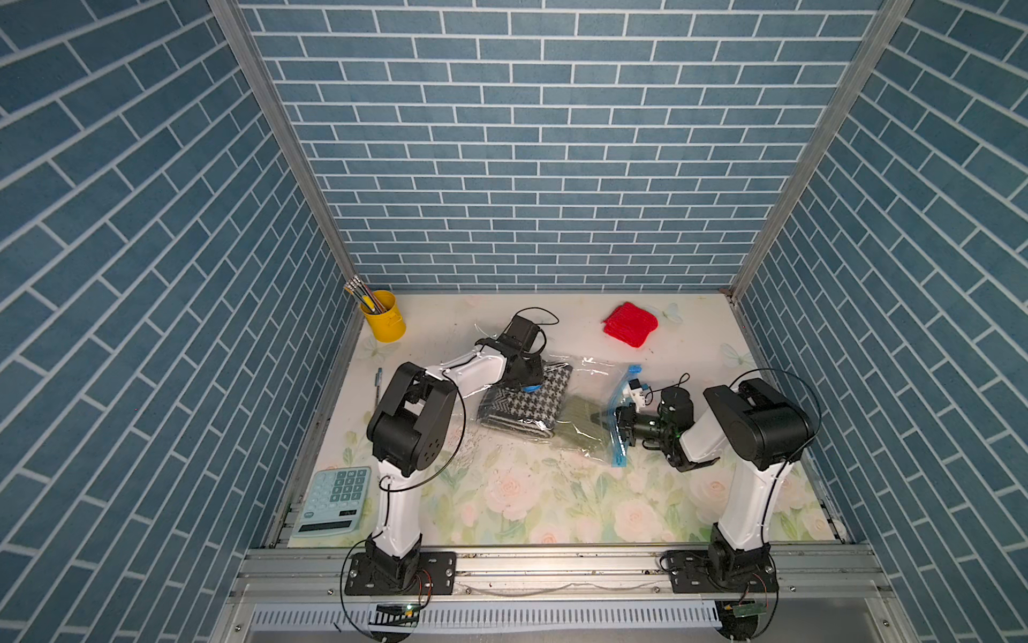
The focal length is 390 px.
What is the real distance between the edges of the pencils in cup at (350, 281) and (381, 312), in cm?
10.9
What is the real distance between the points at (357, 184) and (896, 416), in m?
1.247
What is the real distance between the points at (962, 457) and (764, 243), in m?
0.667
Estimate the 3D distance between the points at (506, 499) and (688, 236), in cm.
83.7
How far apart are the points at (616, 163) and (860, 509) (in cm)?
90.9
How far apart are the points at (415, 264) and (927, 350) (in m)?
1.165
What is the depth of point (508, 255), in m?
1.163
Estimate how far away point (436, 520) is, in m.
0.815
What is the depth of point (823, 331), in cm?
90.4
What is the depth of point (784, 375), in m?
1.049
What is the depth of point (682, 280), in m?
1.250
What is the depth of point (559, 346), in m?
1.103
